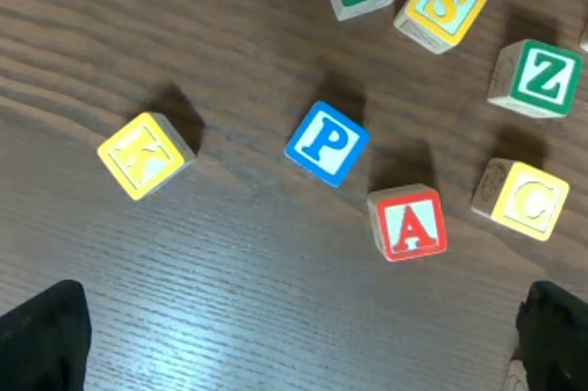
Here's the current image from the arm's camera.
Question: If objects were handed over in order from the top of the image to the bottom, which of the cube at column 439, row 10 or the blue block at column 331, row 139 would be handed over first?
Answer: the cube

Question: If this image were projected onto a thin screen and watched from in front of the screen, would the blue block at column 331, row 139 appear to the right or left of the cube at column 439, row 10?
Answer: left

Question: If the cube at column 439, row 10 tows the blue block at column 331, row 139 behind it, which way is the pair heading in the image, left or right?
Answer: right

